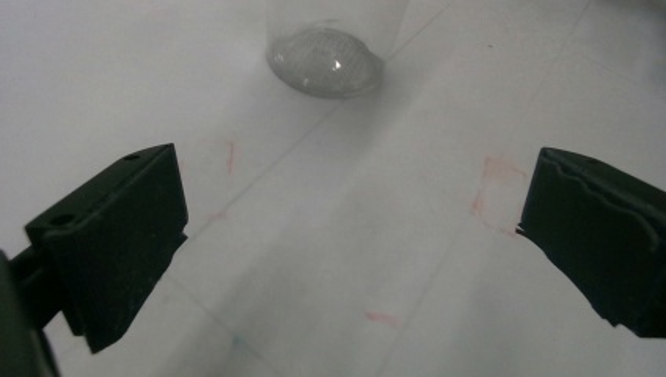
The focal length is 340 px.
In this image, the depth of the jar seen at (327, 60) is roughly 7.9 inches.
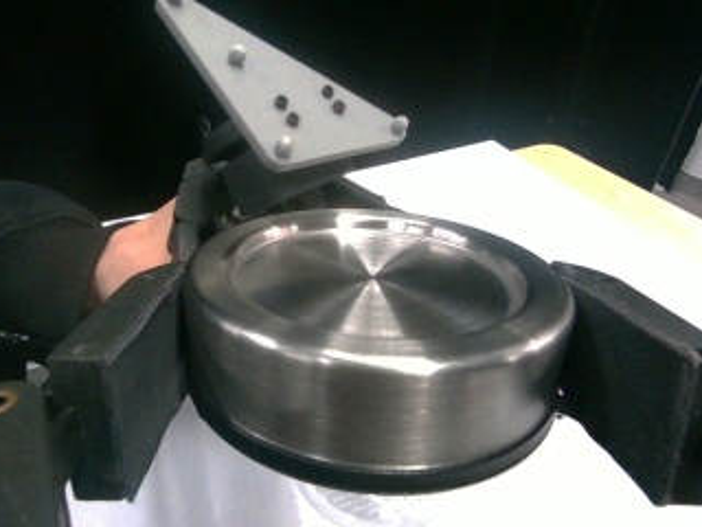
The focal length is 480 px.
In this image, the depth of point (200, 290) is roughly 3.1 inches.
